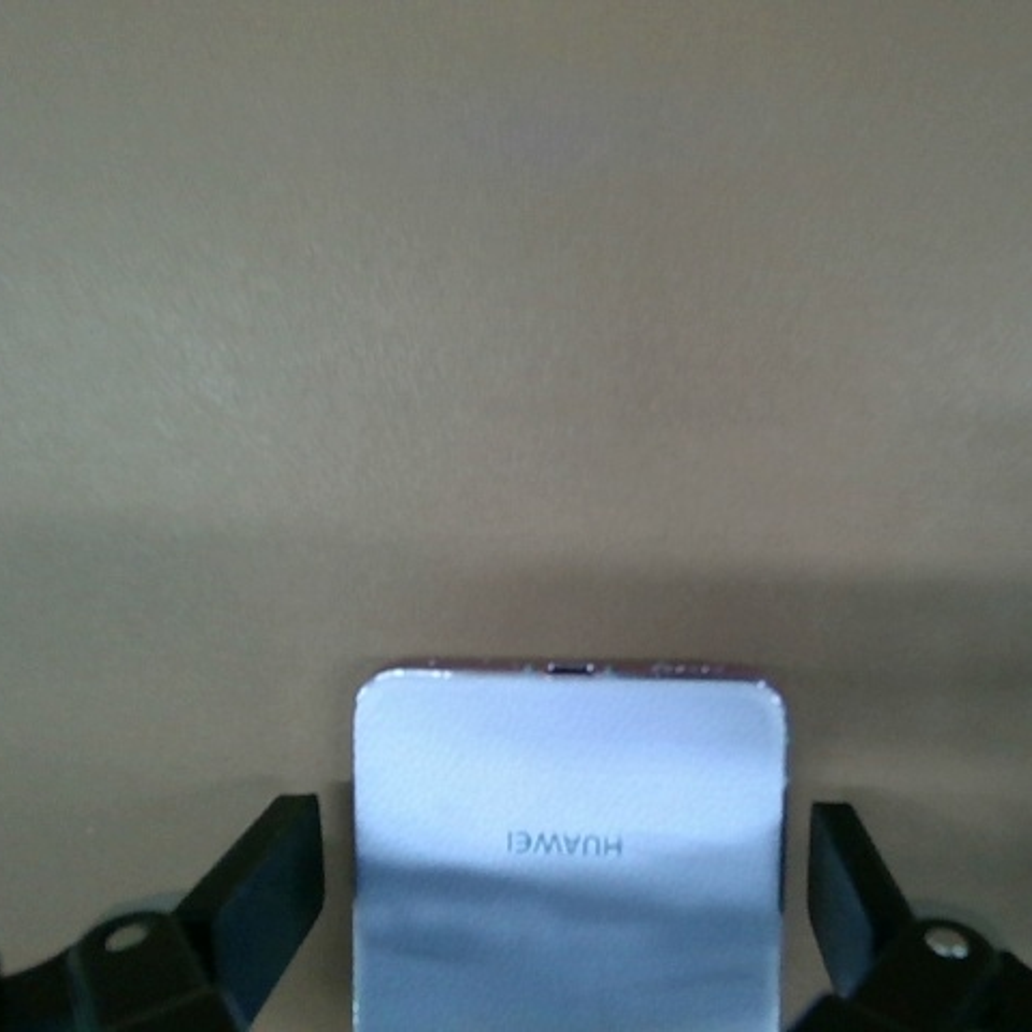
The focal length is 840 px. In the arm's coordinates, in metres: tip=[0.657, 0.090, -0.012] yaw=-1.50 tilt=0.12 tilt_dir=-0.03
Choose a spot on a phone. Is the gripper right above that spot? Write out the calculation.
Phone: at (564, 742)
Spot straight below the gripper: (574, 822)
Offset right in the picture ≈ 0.001 m
Offset up in the picture ≈ 0.022 m
Picture right, in the arm's axes = (cos(yaw), sin(yaw)) = (cos(-1.50), sin(-1.50)) = (0.071, -0.997)
Picture up, in the arm's axes = (-sin(yaw), cos(yaw)) = (0.997, 0.071)
Move = offset right · picture right + offset up · picture up = 0.001 · (0.071, -0.997) + 0.022 · (0.997, 0.071) = (0.022, 0.001) m
New position = tip + move = (0.657, 0.090) + (0.022, 0.001) = (0.679, 0.091) m
Distance to move = √(0.022² + 0.001²) = 0.022 m
Lined up (within 0.02 m)? 0.022 ≥ 0.02, so no
